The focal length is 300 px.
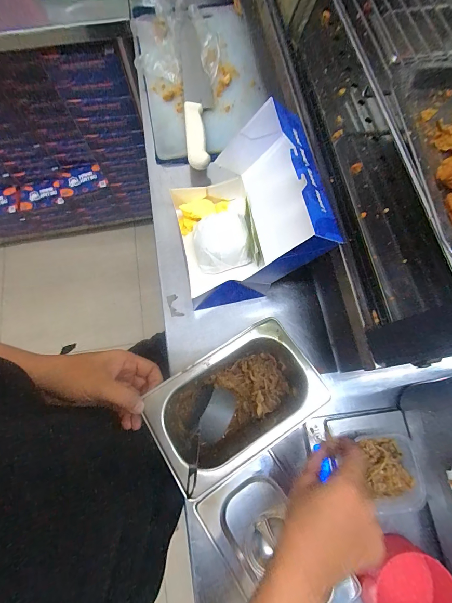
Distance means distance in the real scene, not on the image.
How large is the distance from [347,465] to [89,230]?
55.07 inches

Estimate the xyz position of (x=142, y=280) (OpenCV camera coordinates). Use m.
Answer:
(-0.410, -0.104, 1.464)

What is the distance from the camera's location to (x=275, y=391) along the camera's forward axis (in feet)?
1.20

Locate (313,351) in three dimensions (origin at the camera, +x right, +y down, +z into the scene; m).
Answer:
(0.124, 0.070, 0.423)

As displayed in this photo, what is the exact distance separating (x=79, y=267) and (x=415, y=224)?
1479 millimetres

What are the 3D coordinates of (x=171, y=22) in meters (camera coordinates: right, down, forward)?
(-0.105, -0.538, 0.574)

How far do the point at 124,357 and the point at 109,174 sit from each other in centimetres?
97.0

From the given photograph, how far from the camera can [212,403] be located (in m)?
0.33

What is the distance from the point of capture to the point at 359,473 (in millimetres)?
261

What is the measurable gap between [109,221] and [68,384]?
1181mm

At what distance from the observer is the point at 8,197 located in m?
1.17

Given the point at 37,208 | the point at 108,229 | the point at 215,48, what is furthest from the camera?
the point at 108,229

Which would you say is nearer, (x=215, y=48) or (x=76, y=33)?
(x=215, y=48)

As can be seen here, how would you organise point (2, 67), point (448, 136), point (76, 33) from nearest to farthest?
point (448, 136)
point (76, 33)
point (2, 67)

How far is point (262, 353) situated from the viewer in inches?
15.07

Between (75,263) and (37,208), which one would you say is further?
(75,263)

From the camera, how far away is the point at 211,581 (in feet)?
1.11

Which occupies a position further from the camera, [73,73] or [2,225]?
[2,225]

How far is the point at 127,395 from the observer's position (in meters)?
0.29

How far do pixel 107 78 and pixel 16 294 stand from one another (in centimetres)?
114.2

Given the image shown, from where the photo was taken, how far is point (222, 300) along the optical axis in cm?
44.0

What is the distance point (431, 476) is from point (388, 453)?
0.08 metres

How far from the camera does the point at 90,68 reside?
72.5 cm
